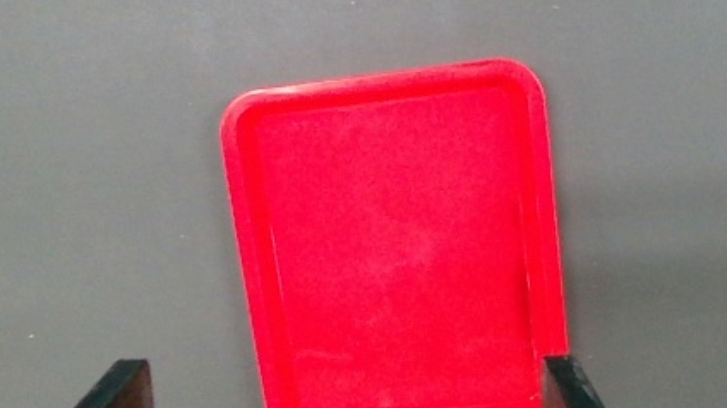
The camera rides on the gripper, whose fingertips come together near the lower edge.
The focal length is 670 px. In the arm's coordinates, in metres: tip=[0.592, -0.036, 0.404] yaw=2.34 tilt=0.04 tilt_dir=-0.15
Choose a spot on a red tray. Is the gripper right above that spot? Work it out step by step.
Red tray: pixel (393, 256)
Where the gripper would land: (394, 168)
Offset right in the image ≈ -0.002 m
Offset up in the image ≈ -0.079 m
Image right, in the arm's axes = (cos(yaw), sin(yaw)) = (cos(2.34), sin(2.34)) = (-0.696, 0.718)
Image up, in the arm's axes = (-sin(yaw), cos(yaw)) = (-0.718, -0.696)
Move = offset right × image right + offset up × image up = -0.002 × (-0.696, 0.718) + (-0.079) × (-0.718, -0.696) = (0.058, 0.054) m
New position = tip + move = (0.592, -0.036) + (0.058, 0.054) = (0.650, 0.018) m
Distance to move = √(0.058² + 0.054²) = 0.079 m
Lined up (within 0.02 m)? 0.079 ≥ 0.02, so no
